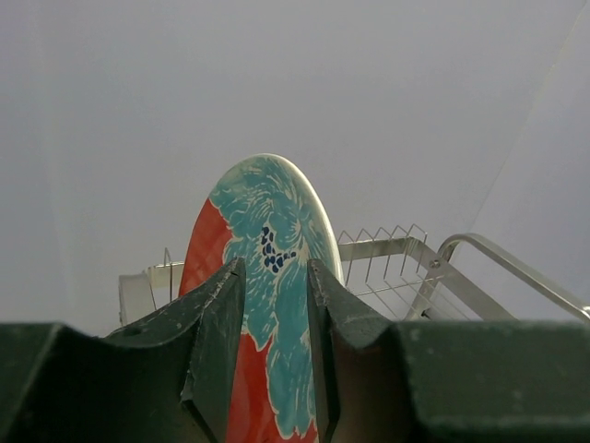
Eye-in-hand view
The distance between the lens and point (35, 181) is 13.6 inches.
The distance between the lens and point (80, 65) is 12.8 inches.
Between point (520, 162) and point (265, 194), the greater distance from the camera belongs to point (520, 162).
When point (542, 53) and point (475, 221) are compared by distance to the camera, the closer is point (542, 53).
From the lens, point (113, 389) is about 1.7 inches away.
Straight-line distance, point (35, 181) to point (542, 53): 32.0 inches.
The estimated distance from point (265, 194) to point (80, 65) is 9.0 inches.
